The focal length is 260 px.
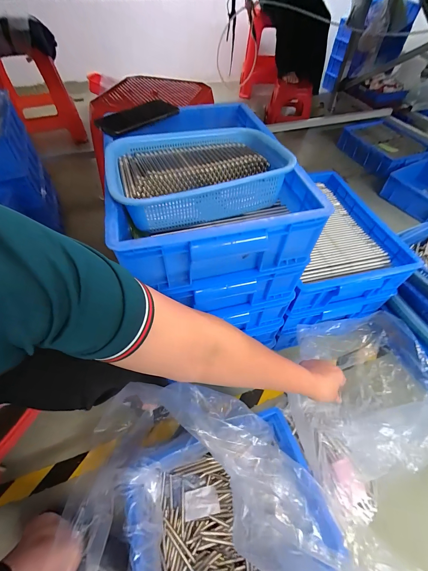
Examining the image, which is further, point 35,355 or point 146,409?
point 146,409

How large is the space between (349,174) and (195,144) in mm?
1296

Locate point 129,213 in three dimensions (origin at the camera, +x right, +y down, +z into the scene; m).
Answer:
(-0.123, -0.105, 0.379)

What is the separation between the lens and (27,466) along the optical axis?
57.7cm

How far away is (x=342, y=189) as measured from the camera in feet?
2.522

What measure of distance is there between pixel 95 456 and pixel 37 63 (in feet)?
4.703

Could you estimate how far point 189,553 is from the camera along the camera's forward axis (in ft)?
1.624

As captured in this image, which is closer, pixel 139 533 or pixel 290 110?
pixel 139 533

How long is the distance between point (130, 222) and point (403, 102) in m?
2.182

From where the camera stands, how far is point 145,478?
0.498 metres

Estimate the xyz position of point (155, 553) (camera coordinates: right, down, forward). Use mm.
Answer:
(-100, 462, 447)

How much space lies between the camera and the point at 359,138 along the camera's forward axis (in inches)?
57.64

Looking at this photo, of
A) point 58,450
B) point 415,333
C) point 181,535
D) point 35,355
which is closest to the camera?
point 35,355

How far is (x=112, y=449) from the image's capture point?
597 mm

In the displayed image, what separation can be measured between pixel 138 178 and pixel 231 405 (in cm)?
45.9

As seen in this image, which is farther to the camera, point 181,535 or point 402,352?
point 402,352

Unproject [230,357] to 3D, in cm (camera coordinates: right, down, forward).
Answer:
(2.2, 9.4, 34.2)

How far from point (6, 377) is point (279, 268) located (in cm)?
40.6

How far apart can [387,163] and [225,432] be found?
1484mm

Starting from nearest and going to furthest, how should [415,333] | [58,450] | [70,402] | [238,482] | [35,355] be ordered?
[35,355] → [70,402] → [238,482] → [58,450] → [415,333]

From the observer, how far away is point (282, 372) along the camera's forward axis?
387 mm

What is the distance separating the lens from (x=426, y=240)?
0.732 metres

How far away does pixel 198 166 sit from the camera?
0.441 meters
